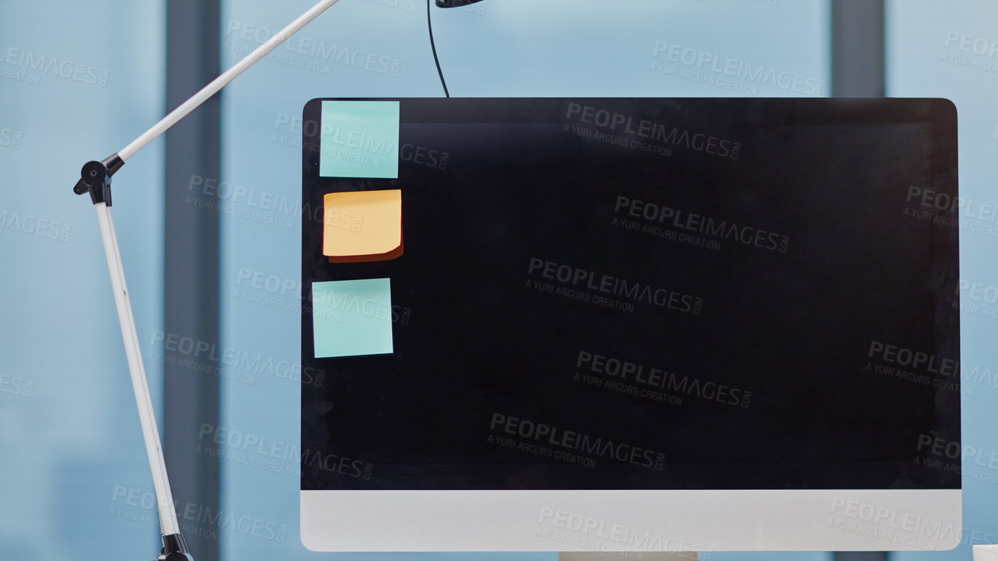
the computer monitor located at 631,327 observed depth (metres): 1.33
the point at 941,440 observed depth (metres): 1.32
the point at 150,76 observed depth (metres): 1.82
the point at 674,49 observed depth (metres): 1.83
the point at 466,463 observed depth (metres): 1.31
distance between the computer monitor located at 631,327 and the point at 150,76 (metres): 0.89
